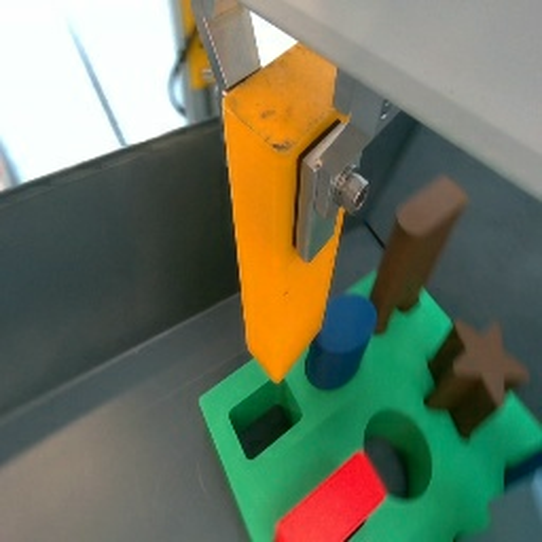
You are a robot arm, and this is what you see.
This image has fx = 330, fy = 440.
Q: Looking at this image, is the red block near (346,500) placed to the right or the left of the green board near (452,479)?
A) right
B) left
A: B
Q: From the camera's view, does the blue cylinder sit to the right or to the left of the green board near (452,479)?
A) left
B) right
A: A
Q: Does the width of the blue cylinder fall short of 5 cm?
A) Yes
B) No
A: A
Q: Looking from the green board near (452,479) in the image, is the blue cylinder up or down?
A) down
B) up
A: B
